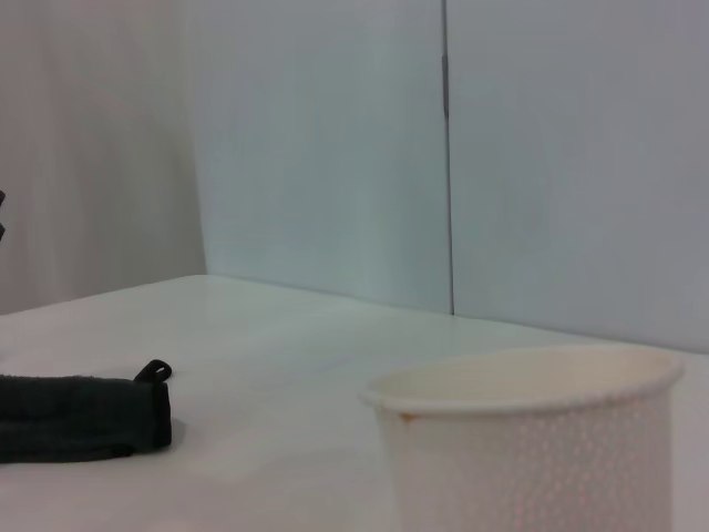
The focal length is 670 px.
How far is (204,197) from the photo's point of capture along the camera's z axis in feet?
2.74

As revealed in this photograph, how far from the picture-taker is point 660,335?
48.3 cm

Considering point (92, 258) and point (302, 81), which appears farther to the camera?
point (92, 258)

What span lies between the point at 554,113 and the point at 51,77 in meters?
1.02

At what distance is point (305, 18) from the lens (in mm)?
662

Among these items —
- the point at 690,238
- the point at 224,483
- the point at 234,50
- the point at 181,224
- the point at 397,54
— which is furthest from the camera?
the point at 181,224

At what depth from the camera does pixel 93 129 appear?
1170 millimetres

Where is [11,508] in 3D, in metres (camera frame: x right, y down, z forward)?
(-0.167, 0.115, 0.322)

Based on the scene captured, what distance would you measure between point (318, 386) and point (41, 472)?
17.5 cm

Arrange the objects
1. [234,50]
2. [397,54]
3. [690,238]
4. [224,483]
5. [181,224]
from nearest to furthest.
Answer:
[224,483] → [690,238] → [397,54] → [234,50] → [181,224]

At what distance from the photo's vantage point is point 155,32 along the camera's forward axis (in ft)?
3.39

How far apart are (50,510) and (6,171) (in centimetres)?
122.8

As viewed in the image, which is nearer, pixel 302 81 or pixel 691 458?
pixel 691 458

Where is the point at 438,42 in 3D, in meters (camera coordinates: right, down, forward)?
(0.063, -0.187, 0.559)

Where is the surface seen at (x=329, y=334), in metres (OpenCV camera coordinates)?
(-0.028, 0.057, 0.577)

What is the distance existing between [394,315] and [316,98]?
23.2cm

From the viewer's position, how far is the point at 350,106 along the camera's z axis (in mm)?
641

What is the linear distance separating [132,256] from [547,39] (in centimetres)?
86.9

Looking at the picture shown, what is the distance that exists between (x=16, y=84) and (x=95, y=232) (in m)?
0.34

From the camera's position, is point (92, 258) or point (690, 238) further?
point (92, 258)

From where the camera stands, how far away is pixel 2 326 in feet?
2.19

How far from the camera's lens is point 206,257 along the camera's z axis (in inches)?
33.51

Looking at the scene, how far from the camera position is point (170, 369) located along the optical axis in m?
0.49
